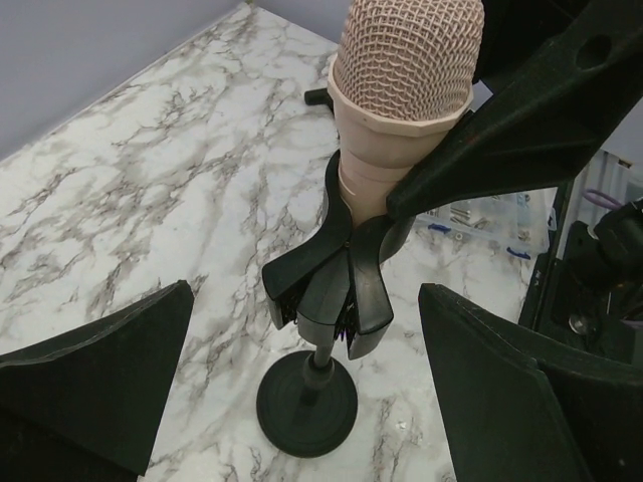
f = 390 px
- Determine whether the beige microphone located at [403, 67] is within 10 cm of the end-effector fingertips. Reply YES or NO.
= YES
